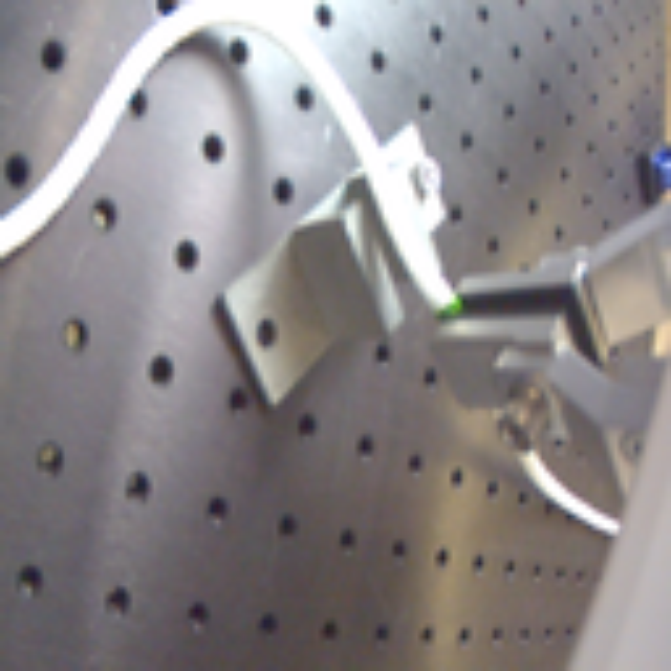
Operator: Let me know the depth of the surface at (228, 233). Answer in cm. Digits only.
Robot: 15.5
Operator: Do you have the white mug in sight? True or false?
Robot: false
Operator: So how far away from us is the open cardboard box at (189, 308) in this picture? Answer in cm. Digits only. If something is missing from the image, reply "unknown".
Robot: unknown
